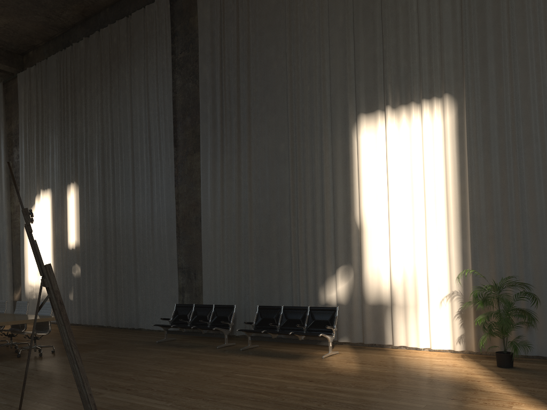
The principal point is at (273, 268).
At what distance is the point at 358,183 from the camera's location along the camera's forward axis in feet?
29.6

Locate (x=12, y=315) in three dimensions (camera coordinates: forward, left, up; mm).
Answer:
(9526, 5306, -950)

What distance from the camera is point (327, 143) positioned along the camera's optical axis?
369 inches

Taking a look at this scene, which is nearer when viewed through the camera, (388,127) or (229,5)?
(388,127)

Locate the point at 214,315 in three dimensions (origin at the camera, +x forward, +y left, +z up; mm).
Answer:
(10034, 1262, -1012)

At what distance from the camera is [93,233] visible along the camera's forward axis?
45.4 ft

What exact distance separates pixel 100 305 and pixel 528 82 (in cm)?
1170

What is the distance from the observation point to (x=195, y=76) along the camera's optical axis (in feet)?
38.3

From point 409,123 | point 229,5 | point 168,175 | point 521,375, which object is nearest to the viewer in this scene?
point 521,375

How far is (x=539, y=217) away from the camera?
721cm

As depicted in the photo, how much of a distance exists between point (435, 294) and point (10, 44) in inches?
626

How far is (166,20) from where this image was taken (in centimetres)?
1205

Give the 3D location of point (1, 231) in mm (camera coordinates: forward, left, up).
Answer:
(17060, 9891, 1346)

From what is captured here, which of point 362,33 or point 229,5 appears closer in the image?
point 362,33

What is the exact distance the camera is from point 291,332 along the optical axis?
8.24 metres

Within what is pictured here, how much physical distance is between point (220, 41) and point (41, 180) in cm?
818

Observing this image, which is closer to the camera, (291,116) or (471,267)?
(471,267)

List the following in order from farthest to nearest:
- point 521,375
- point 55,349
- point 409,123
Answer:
point 55,349 > point 409,123 > point 521,375

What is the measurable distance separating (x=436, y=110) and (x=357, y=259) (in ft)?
9.74

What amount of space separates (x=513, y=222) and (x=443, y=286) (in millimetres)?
1500

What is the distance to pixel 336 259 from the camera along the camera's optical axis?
362 inches

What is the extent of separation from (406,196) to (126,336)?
755 cm

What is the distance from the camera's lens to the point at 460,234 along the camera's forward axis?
312 inches
